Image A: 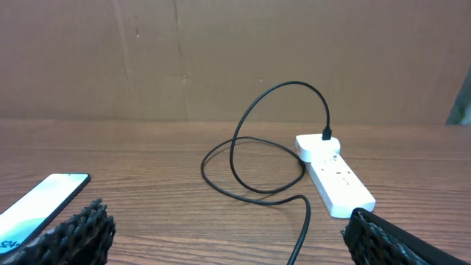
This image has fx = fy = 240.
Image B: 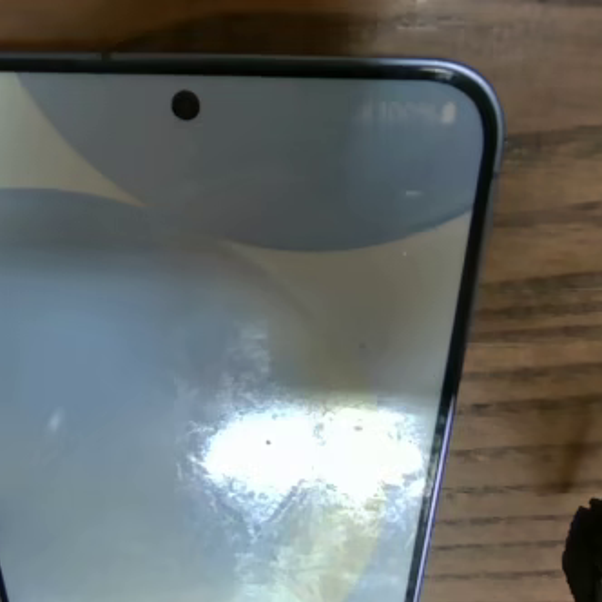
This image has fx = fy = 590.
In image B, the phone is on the left.
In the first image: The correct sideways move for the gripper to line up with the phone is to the left.
